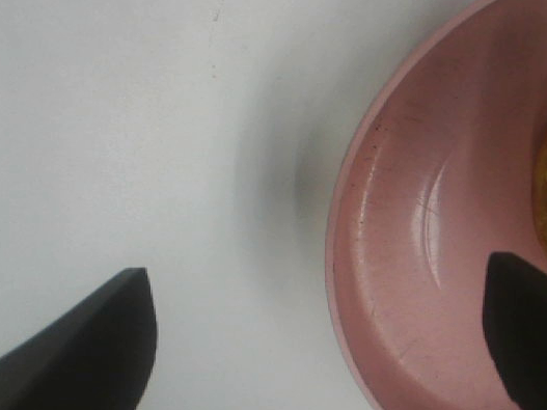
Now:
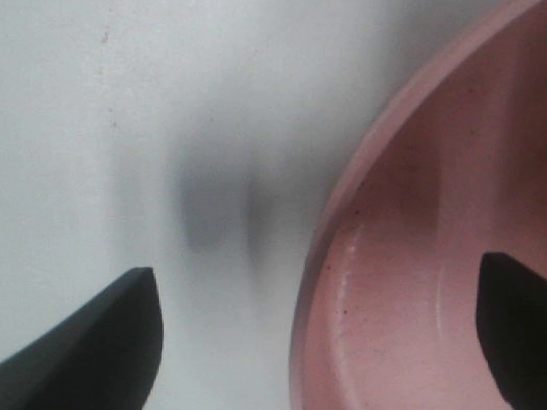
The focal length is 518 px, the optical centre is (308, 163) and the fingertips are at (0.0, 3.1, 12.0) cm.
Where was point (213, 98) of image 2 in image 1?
[282, 64]
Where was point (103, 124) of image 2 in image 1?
[207, 76]
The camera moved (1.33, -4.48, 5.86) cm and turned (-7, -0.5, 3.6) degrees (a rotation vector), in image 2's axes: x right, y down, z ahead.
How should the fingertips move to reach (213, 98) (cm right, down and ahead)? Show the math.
In image 1: (282, 64)
Lens distortion: small
Without the rotation = (282, 64) rotated by (7, 0.5, -3.6) degrees = (277, -2)
Disparity in y = -2 - 98 = -100 px
Pixels from centre = -2 - 163 = -165 px
Depth = (focal length * move down - pixels from centre * move ahead) / disparity = (518 * (-4.48) - (-165) * 5.86) / (-100) = (-2320.64 - (-966.9)) / (-100) = -1353.74 / (-100) = 13.5 cm
Right of the camera = (x - centre x) * depth / focal length = (213 - 308) * 13.5 / 518 = -2.5 cm
Down from the camera = (y - centre y) * depth / focal length = (98 - 163) * 13.5 / 518 = -1.7 cm
From the fingertips = (right, down, depth) - fingertips = (-2.5, -1.7, 13.5) - (0.0, 3.1, 12.0) = (-2.5, -4.8, 1.5) cm
Between the fingers? no
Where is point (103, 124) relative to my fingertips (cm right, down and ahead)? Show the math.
In image 1: (207, 76)
Lens distortion: small
Without the rotation = (207, 76) rotated by (7, 0.5, -3.6) degrees = (202, 16)
Disparity in y = 16 - 124 = -108 px
Pixels from centre = 16 - 163 = -147 px
Depth = (focal length * move down - pixels from centre * move ahead) / disparity = (518 * (-4.48) - (-147) * 5.86) / (-108) = (-2320.64 - (-861.42)) / (-108) = -1459.22 / (-108) = 13.5 cm
Right of the camera = (x - centre x) * depth / focal length = (103 - 308) * 13.5 / 518 = -5.3 cm
Down from the camera = (y - centre y) * depth / focal length = (124 - 163) * 13.5 / 518 = -1.0 cm
From the fingertips = (right, down, depth) - fingertips = (-5.3, -1.0, 13.5) - (0.0, 3.1, 12.0) = (-5.3, -4.1, 1.5) cm
Between the fingers? no
